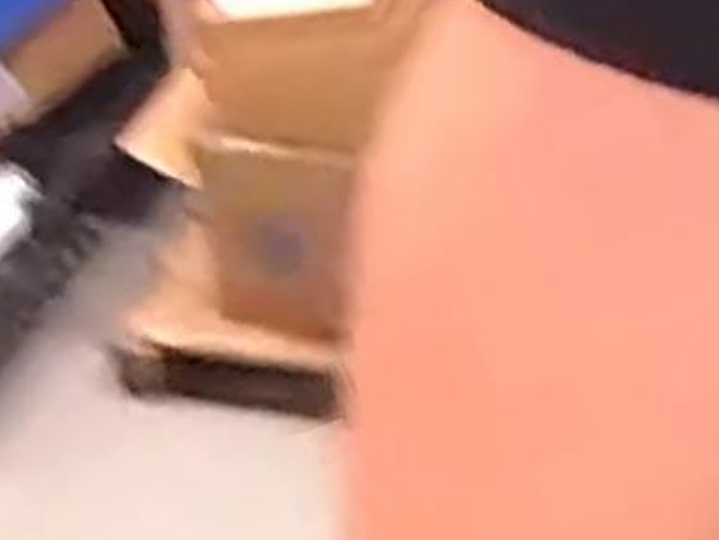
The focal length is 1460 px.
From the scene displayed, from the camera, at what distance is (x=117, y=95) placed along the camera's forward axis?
2.033m

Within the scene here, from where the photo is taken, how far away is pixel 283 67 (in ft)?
4.614

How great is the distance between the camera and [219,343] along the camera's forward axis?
65.17 inches

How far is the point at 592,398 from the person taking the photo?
248 mm

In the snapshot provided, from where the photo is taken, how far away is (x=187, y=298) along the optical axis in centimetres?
171.7

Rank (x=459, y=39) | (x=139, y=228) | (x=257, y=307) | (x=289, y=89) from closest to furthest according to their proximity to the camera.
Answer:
(x=459, y=39), (x=289, y=89), (x=257, y=307), (x=139, y=228)

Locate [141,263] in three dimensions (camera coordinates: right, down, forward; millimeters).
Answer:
(-270, -7, 1847)

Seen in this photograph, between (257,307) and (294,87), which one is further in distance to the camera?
(257,307)

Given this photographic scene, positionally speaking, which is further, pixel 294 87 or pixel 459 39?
pixel 294 87

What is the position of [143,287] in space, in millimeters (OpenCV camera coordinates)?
(-265, 22, 1824)

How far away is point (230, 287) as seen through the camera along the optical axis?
162.7cm

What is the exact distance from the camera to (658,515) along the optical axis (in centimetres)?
25.1

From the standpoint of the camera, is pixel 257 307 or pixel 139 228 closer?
pixel 257 307

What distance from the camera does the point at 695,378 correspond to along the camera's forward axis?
245 millimetres

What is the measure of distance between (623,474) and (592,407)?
0.043 ft

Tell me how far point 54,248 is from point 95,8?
0.373 meters

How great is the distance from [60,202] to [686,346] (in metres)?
1.651

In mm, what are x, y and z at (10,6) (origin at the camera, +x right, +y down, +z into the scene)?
(-447, -337, 1925)

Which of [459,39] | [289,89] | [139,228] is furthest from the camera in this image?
[139,228]

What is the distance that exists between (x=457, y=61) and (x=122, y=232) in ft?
5.383

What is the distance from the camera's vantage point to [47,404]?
5.543 ft

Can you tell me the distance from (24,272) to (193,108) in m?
0.319

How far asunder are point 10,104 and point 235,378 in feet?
1.819
